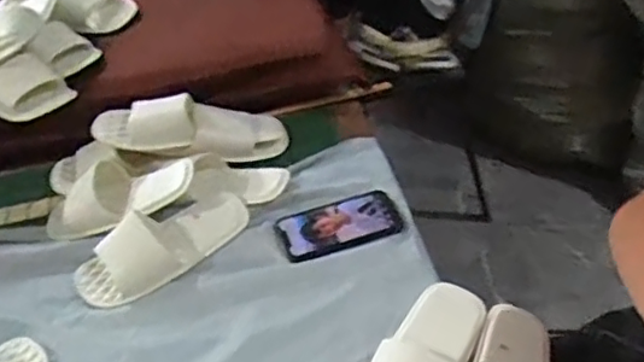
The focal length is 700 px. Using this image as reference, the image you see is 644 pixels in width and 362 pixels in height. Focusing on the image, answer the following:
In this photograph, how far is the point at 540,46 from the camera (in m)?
1.582

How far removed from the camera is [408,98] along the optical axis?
1.757 metres

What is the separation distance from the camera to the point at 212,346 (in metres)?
0.806

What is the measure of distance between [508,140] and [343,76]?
784 mm

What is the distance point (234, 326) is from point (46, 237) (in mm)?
314

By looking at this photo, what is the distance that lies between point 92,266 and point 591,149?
3.889 feet

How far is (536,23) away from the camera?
155.7 cm

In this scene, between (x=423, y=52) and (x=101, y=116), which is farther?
(x=423, y=52)

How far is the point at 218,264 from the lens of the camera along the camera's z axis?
87.3 centimetres

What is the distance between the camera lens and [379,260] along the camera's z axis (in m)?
0.860

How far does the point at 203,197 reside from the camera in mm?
918

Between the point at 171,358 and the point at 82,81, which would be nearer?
the point at 171,358

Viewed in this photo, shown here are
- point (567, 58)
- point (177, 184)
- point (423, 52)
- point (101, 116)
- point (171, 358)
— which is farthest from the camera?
point (567, 58)

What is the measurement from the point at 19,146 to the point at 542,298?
1051 millimetres

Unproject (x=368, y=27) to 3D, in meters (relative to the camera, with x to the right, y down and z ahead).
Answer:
(0.094, -0.312, 1.419)

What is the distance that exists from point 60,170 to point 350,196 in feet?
1.381

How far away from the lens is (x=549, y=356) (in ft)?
2.522

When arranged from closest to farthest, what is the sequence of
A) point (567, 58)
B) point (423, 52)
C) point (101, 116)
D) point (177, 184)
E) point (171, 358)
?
point (171, 358) < point (177, 184) < point (101, 116) < point (423, 52) < point (567, 58)

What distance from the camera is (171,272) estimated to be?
85.9 centimetres

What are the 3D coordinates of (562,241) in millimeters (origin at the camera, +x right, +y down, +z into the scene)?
(541, 137, 1577)

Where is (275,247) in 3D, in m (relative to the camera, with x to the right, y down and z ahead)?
(-0.058, 0.084, 0.881)

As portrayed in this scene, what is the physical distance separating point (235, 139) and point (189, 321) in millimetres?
289
